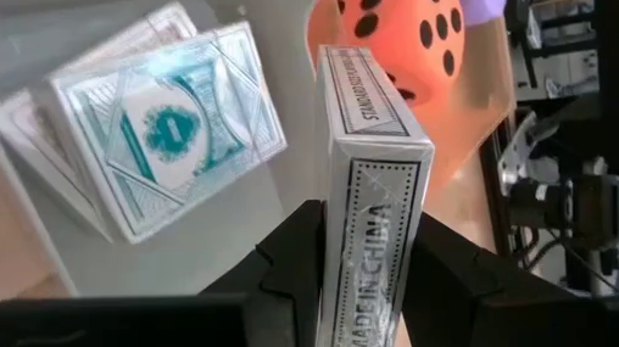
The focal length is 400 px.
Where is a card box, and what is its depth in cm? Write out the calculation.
Location: (373, 200)
Edge pixels: (326, 202), (422, 203)
Apparent span = √((422 − 326)² + (203 − 202)²) = 96 px
Real span ≈ 1.9 cm
Distance from the camera = focal length × real span ÷ apparent span = 400 × 1.9 ÷ 96 = 7.9 cm
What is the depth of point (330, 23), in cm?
19.9
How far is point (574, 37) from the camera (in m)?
3.15
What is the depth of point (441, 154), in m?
0.34
